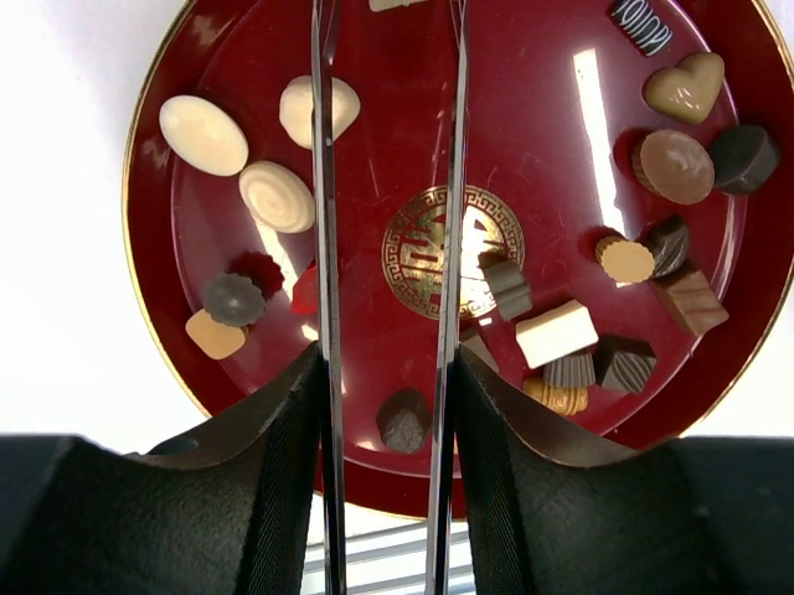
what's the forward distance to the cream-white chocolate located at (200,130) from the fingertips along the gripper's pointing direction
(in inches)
4.2in
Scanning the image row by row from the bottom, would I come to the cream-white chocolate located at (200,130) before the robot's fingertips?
No
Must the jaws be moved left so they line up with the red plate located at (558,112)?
No
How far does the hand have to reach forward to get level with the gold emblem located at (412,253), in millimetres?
90mm
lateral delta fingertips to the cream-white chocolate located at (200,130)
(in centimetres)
Left by 8.0cm
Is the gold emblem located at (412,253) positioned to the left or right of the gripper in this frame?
Right
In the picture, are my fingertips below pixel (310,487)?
No
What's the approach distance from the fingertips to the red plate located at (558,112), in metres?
0.120m
